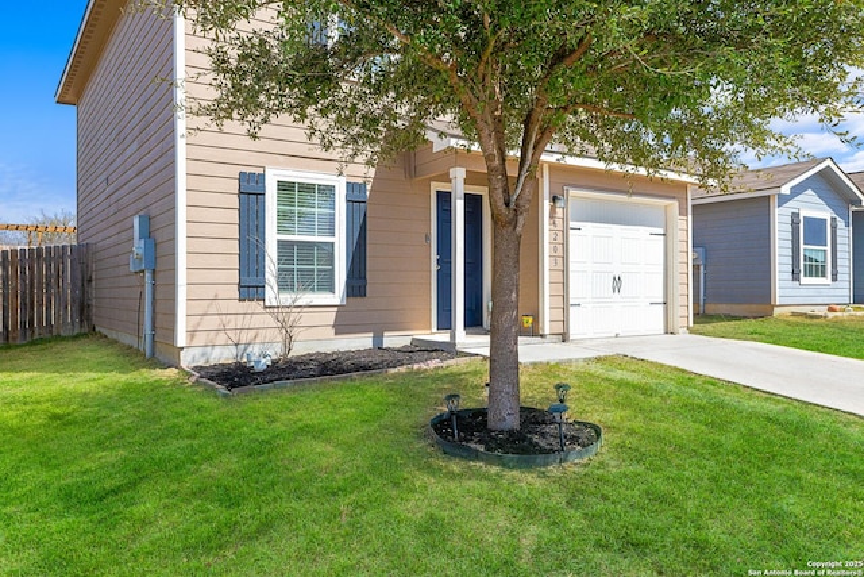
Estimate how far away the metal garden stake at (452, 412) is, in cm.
379.5
